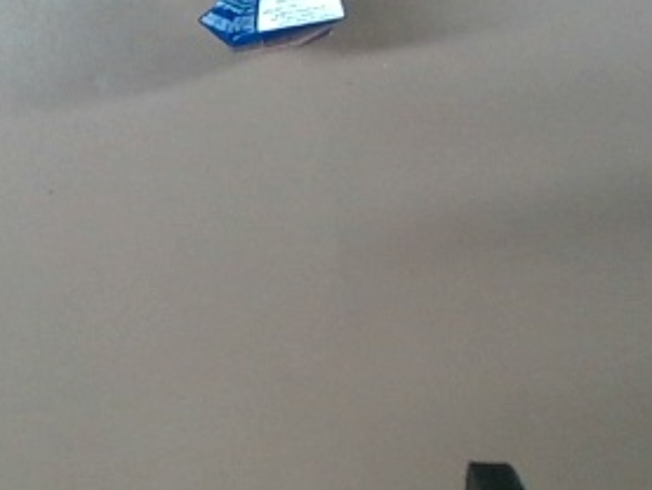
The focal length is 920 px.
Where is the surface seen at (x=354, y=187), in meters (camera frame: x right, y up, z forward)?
(0.018, 0.040, 0.622)

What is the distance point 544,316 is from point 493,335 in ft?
0.124

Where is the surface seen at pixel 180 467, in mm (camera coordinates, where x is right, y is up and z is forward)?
(-106, -158, 663)

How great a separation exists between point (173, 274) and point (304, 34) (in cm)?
25.8

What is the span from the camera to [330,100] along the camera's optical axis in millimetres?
607

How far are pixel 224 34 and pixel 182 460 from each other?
36.5 centimetres

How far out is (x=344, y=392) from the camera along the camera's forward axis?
25.83 inches

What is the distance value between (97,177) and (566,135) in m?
0.317

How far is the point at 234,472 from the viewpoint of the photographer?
66.6cm

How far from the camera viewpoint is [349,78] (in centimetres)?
60.4

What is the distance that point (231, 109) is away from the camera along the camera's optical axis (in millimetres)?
605

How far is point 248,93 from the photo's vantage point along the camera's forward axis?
0.603 meters

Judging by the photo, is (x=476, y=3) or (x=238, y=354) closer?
(x=476, y=3)

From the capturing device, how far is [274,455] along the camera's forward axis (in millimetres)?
665

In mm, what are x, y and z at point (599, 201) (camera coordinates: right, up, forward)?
(183, 31, 633)

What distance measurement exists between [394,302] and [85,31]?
0.915ft

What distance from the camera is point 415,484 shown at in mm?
675

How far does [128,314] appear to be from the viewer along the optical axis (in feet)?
2.082

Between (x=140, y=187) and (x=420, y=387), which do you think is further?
(x=420, y=387)

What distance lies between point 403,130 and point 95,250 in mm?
226
